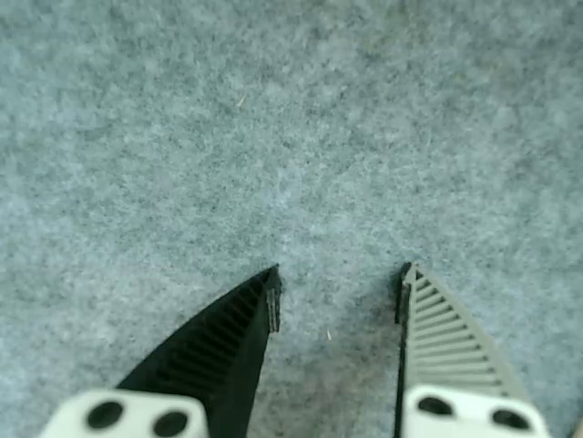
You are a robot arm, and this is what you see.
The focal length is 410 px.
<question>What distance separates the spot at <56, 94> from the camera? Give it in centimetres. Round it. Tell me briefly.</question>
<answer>Looks like 12 cm.</answer>
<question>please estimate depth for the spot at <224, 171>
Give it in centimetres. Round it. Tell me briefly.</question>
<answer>Estimated at 13 cm.</answer>
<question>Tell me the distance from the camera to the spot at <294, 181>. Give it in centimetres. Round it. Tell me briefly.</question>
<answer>Approximately 13 cm.</answer>
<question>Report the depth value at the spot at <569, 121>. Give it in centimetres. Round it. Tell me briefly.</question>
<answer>I'd say 13 cm.</answer>
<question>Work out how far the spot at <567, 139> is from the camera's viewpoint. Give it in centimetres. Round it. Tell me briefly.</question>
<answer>Around 13 cm.</answer>
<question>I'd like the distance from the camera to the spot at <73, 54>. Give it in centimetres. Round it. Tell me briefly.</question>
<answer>12 cm, roughly.</answer>
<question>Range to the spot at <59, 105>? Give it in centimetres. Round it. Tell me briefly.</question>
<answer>Somewhere near 12 cm.</answer>
